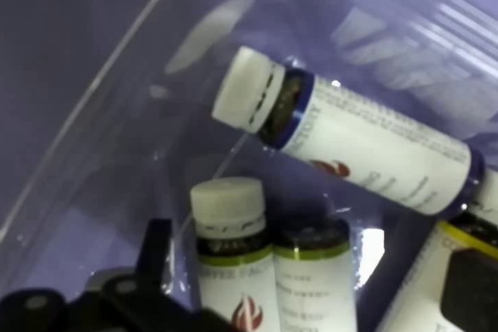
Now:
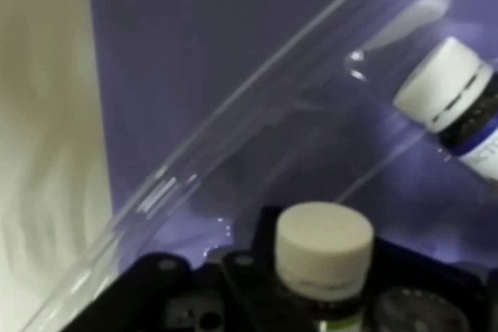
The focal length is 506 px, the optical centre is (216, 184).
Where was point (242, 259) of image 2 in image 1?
on the gripper
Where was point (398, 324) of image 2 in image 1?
on the gripper
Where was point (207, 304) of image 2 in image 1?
on the gripper
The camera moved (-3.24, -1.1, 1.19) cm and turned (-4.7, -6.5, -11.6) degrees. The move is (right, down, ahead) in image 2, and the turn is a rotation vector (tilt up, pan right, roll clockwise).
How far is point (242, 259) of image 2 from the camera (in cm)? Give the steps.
Same point in image 1: it moves with the camera, so can't triangulate
Depth ≈ 12.6 cm
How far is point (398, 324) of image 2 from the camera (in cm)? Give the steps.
Same point in image 1: it moves with the camera, so can't triangulate
Depth ≈ 11.5 cm
